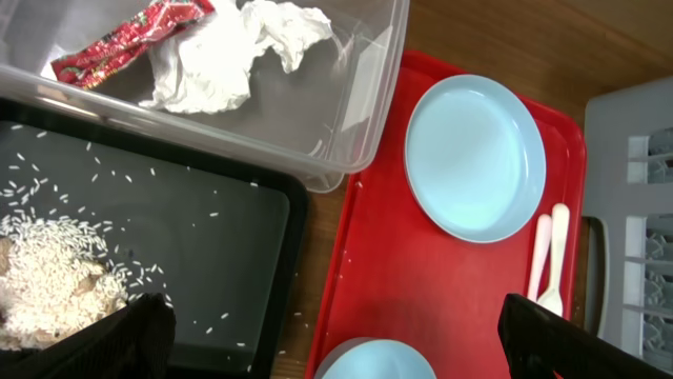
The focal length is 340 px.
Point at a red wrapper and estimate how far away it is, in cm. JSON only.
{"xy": [85, 67], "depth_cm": 26.4}
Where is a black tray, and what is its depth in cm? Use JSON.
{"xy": [225, 256], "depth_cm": 30.3}
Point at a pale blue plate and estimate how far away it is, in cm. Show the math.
Position in the image: (475, 163)
Opposite edges: (475, 76), (475, 241)
Span in the image = 241 - 76 = 165 px
Real span ≈ 18.5 cm
Distance = focal length × real span / span in the image = 340 × 18.5 / 165 = 38.1 cm
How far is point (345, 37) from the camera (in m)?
0.35
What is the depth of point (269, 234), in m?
0.32
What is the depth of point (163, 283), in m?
0.28
